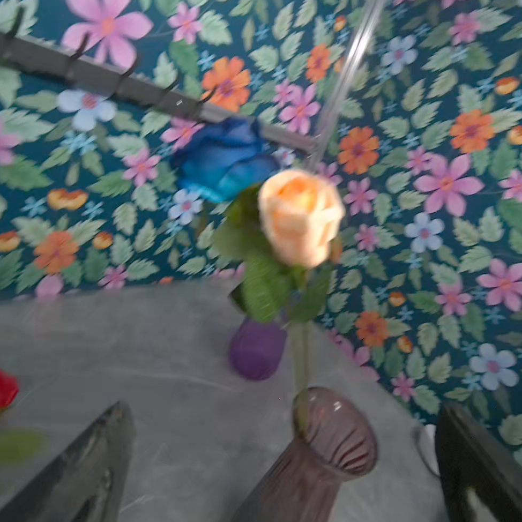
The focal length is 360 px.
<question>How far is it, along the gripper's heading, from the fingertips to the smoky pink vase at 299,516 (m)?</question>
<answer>0.136m.</answer>
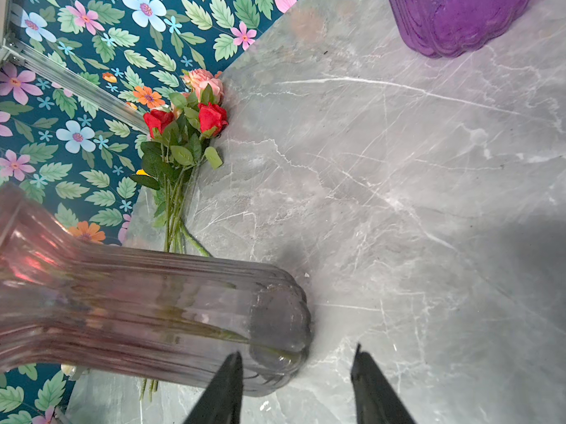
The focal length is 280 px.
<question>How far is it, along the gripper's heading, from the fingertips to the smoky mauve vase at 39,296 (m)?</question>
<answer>0.034m.</answer>
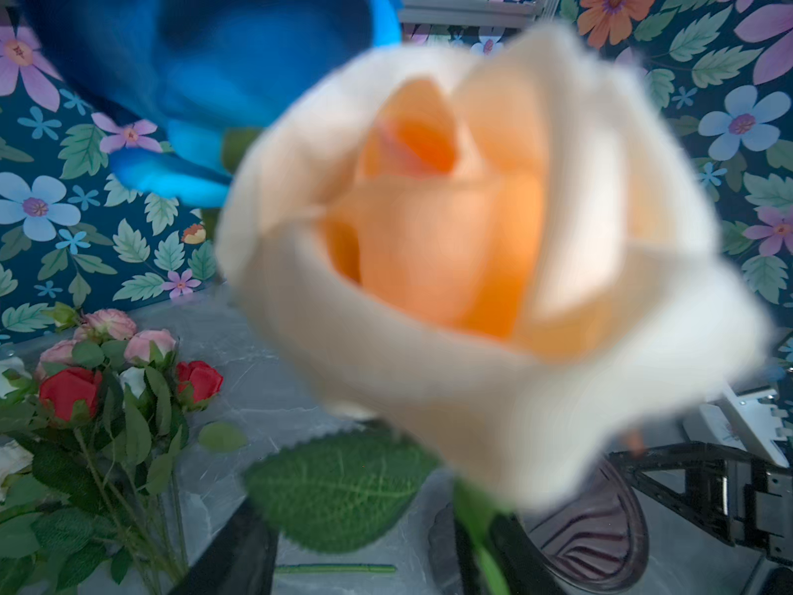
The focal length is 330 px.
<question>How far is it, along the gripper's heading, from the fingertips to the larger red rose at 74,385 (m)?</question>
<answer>0.221m.</answer>
